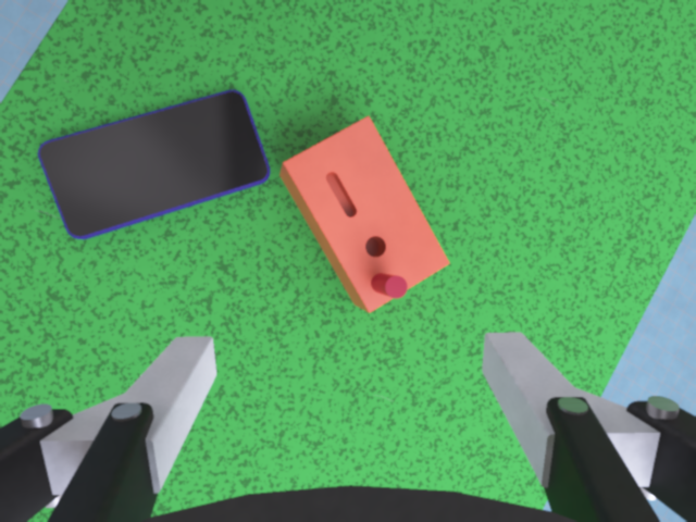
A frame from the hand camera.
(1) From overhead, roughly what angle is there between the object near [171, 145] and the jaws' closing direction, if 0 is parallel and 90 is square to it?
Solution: Roughly 18 degrees.
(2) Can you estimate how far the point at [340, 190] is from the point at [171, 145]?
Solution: Roughly 126 mm.
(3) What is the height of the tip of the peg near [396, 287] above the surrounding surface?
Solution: Roughly 38 mm.
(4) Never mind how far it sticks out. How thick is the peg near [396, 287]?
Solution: Roughly 14 mm.
